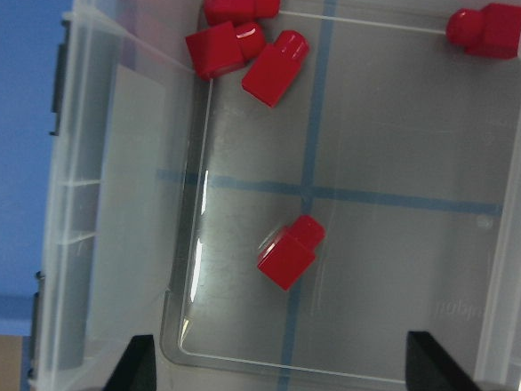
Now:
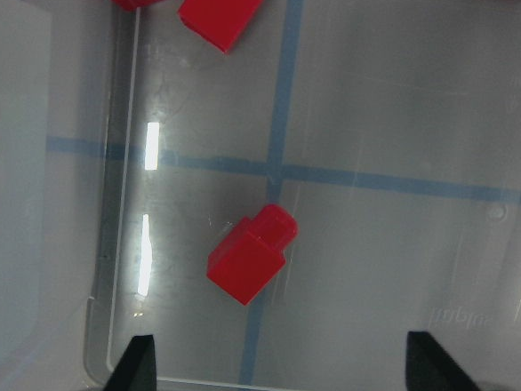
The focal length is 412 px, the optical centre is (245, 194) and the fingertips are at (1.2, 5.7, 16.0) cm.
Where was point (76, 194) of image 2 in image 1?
[166, 207]
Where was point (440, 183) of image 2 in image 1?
[437, 200]
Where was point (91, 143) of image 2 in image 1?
[175, 172]
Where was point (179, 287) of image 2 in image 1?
[234, 281]
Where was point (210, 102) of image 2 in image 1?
[259, 142]
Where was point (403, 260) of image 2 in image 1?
[410, 261]
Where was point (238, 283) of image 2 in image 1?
[281, 273]
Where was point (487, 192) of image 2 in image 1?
[475, 206]
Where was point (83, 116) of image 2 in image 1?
[173, 153]
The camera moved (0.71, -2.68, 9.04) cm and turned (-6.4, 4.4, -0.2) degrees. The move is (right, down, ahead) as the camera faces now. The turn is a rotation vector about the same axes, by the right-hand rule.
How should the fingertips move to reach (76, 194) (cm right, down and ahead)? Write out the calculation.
Match in image 1: (166, 207)
Lens distortion: small
Corrected for the turn = (166, 207) rotated by (6.4, -4.4, 0.2) degrees = (132, 160)
Disparity in x = 132 − 76 = 56 px
Pixels from centre = 132 − 245 = -113 px
Depth = (focal length × move right − pixels from centre × move ahead) ÷ disparity = (412 × 0.71 − (-113) × 9.04) ÷ 56 = (292.52 − (-1021.52)) ÷ 56 = 1314.04 ÷ 56 = 23.5 cm
Right of the camera = (x − centre x) × depth ÷ focal length = (76 − 245) × 23.5 ÷ 412 = -9.6 cm
Down from the camera = (y − centre y) × depth ÷ focal length = (194 − 194) × 23.5 ÷ 412 = 0.0 cm
Offset = (right, down, depth) − fingertips = (-9.6, 0.0, 23.5) − (1.2, 5.7, 16.0) = (-10.8, -5.7, 7.5) cm
If I closed now, would that point be between the fingertips? no
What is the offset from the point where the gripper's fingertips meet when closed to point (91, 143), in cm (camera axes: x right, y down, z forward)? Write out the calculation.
Match in image 1: (175, 172)
Lens distortion: small
Corrected for the turn = (175, 172) rotated by (6.4, -4.4, 0.2) degrees = (141, 124)
Disparity in x = 141 − 91 = 50 px
Pixels from centre = 141 − 245 = -104 px
Depth = (focal length × move right − pixels from centre × move ahead) ÷ disparity = (412 × 0.71 − (-104) × 9.04) ÷ 50 = (292.52 − (-940.16)) ÷ 50 = 1232.68 ÷ 50 = 24.7 cm
Right of the camera = (x − centre x) × depth ÷ focal length = (91 − 245) × 24.7 ÷ 412 = -9.2 cm
Down from the camera = (y − centre y) × depth ÷ focal length = (143 − 194) × 24.7 ÷ 412 = -3.1 cm
Offset = (right, down, depth) − fingertips = (-9.2, -3.1, 24.7) − (1.2, 5.7, 16.0) = (-10.4, -8.8, 8.7) cm
If I closed now, would that point be between the fingertips? no
